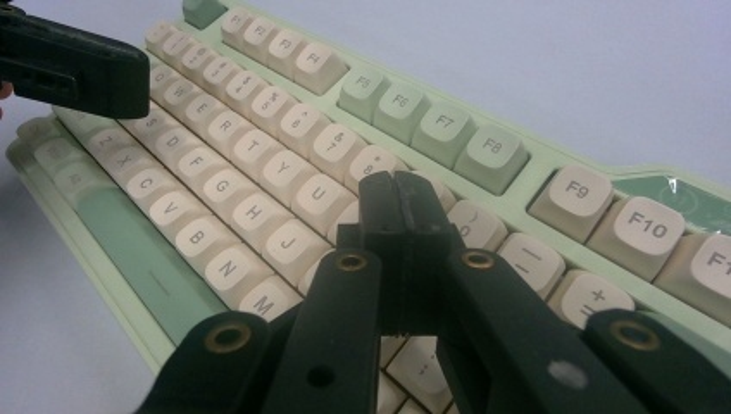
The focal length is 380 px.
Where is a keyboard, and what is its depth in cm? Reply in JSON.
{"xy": [197, 197], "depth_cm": 14.7}
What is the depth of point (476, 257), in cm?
7.4
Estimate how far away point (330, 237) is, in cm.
12.4
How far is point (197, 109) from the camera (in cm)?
16.3
